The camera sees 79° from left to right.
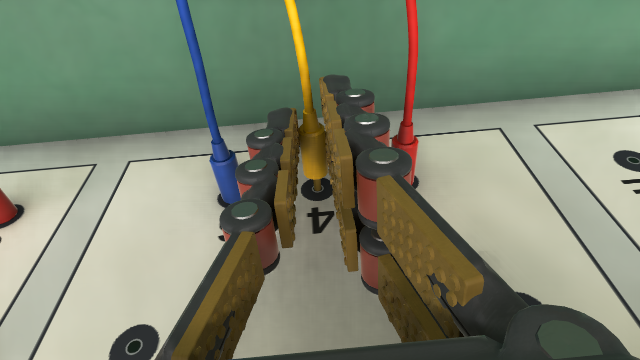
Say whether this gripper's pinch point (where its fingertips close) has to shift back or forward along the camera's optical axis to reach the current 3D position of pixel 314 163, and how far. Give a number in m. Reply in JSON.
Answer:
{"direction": "forward", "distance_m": 0.021}

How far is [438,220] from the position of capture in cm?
7.9

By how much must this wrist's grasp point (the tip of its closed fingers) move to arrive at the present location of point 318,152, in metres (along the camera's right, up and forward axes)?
(0.003, -0.004, 0.017)

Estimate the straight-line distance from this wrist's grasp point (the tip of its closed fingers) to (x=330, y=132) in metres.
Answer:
0.04

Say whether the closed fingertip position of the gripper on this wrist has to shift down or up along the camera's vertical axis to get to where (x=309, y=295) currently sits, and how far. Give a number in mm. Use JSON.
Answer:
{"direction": "down", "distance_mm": 65}

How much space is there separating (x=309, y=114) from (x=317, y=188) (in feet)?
0.15

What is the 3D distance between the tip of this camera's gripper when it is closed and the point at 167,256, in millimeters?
87

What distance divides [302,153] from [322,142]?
12mm

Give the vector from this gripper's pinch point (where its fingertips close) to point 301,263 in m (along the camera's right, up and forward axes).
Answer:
(-0.005, -0.054, 0.004)

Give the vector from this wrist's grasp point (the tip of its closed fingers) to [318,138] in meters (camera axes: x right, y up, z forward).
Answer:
(0.003, 0.002, 0.012)

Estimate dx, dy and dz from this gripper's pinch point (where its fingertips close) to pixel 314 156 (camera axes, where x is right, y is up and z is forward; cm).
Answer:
(0.1, -0.6, 1.8)

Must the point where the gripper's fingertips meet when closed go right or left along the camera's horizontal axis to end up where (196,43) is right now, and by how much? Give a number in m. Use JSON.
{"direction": "left", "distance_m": 0.045}

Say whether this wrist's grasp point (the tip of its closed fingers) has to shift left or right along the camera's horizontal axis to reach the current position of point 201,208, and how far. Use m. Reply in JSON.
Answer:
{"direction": "left", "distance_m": 0.059}

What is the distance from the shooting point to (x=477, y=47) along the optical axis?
0.23 metres

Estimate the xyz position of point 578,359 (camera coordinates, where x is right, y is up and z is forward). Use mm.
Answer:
(33, -23, 50)

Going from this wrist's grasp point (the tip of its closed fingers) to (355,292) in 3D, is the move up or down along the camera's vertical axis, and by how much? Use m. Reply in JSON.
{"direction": "down", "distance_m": 0.064}

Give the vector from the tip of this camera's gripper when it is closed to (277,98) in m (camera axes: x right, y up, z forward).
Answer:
(-0.024, 0.035, 0.081)

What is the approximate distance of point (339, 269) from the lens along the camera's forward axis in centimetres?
16.9

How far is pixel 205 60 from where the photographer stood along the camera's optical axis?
23.0 centimetres
